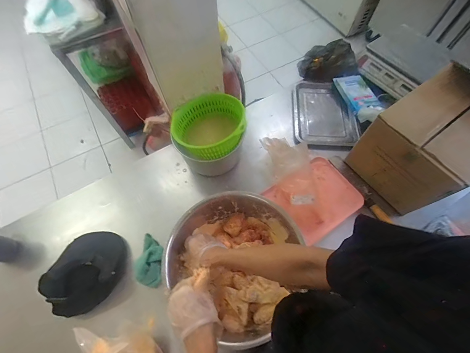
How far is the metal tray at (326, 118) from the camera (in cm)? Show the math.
Opposite edges: (293, 131), (361, 131)
Actual span ~ 26.4 cm
Span in the image = 361 - 293 = 68 px
Focal length ~ 230 px
Depth = focal length * actual span / span in the image = 230 * 26.4 / 68 = 89.3 cm
